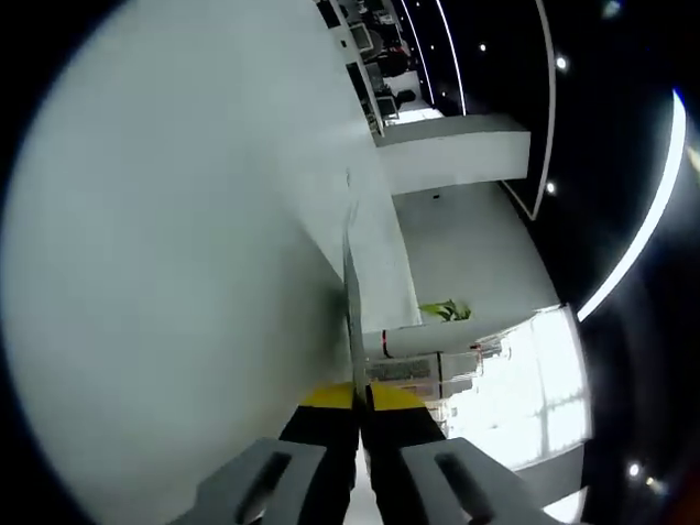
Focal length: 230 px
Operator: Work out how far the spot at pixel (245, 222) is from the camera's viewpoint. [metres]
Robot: 0.094 m, roughly.
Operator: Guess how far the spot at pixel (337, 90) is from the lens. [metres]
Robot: Roughly 0.319 m from the viewpoint.
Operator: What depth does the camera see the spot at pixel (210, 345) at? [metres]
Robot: Around 0.064 m.
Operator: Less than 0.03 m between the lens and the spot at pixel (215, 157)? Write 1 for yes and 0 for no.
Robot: 0
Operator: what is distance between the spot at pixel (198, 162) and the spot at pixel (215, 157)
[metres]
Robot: They're about 0.010 m apart.
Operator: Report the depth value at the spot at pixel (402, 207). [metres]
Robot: The depth is 3.441 m.
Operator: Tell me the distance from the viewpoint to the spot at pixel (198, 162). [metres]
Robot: 0.069 m or so.
